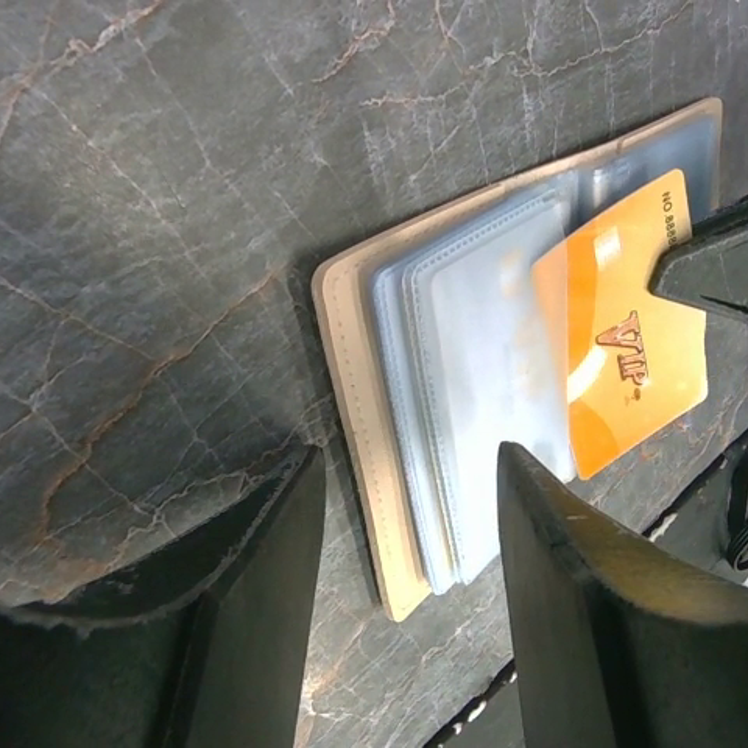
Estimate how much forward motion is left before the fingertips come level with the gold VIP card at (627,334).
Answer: ~53 millimetres
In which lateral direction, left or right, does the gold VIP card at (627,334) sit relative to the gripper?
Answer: right
